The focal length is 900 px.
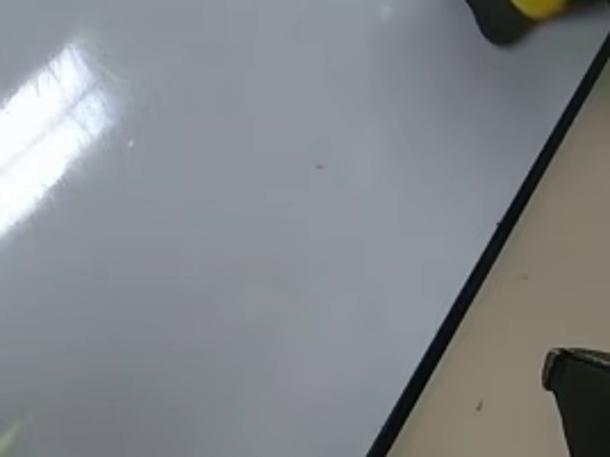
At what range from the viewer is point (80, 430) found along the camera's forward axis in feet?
0.63

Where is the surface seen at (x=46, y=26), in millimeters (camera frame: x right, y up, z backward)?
(-65, 51, -224)

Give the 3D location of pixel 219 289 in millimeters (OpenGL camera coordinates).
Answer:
(-21, -15, -222)

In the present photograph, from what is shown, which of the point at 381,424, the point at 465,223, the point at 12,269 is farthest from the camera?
the point at 465,223

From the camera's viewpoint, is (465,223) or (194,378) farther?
(465,223)

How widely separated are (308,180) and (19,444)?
0.352 feet

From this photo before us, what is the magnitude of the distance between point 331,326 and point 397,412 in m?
0.03

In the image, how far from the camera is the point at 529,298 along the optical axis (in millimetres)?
261

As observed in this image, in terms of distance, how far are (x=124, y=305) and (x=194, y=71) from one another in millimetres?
71

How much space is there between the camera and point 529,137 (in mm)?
298

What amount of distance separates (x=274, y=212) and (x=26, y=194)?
0.217 feet

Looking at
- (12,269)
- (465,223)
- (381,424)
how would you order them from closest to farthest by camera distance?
1. (12,269)
2. (381,424)
3. (465,223)

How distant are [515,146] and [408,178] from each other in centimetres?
4.5

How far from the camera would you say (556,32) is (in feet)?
1.06

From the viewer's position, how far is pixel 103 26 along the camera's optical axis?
23.3 cm

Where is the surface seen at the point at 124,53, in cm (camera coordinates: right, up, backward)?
(-4.7, 4.5, -23.3)

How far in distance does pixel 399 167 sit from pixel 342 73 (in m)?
0.03

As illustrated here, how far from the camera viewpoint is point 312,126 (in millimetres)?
256

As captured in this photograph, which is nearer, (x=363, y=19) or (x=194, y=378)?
(x=194, y=378)

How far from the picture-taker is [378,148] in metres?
0.27

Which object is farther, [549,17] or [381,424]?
[549,17]

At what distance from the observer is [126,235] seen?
21.5 cm

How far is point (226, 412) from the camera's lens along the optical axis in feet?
0.69
